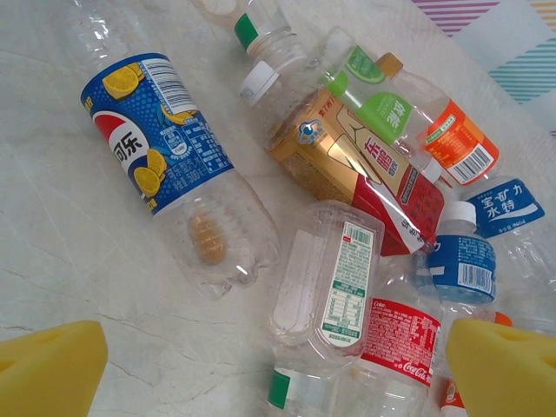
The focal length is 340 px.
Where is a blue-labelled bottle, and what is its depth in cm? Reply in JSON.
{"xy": [161, 131], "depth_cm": 18.0}
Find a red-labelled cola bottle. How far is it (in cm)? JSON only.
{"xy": [400, 340], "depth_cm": 23.2}
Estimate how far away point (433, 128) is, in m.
0.32
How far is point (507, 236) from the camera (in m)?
0.35
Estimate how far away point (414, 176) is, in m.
0.26
